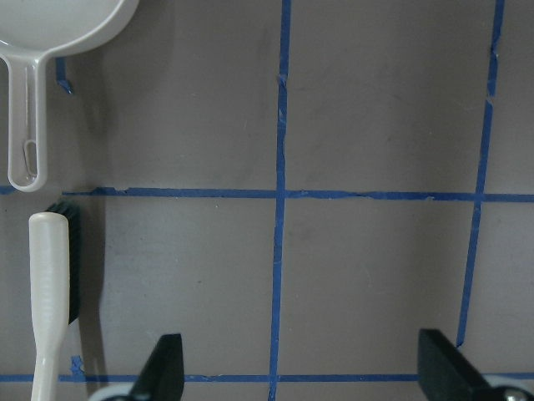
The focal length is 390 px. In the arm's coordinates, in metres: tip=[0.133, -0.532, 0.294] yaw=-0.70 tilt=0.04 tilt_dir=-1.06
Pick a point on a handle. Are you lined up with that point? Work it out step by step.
Handle: pixel (27, 146)
Spot straight below the gripper: (269, 218)
Gap right in the image ≈ -0.244 m
Gap up in the image ≈ 0.088 m
Image right, in the arm's axes = (cos(yaw), sin(yaw)) = (cos(-0.70), sin(-0.70)) = (0.765, -0.644)
Image up, in the arm's axes = (-sin(yaw), cos(yaw)) = (0.644, 0.765)
Move = gap right × image right + gap up × image up = -0.244 × (0.765, -0.644) + 0.088 × (0.644, 0.765) = (-0.130, 0.224) m
Goal = tip + move = (0.133, -0.532) + (-0.130, 0.224) = (0.003, -0.308) m
Length of the move = √((-0.130)² + 0.224²) = 0.259 m
Lined up (within 0.02 m)? 0.259 ≥ 0.02, so no
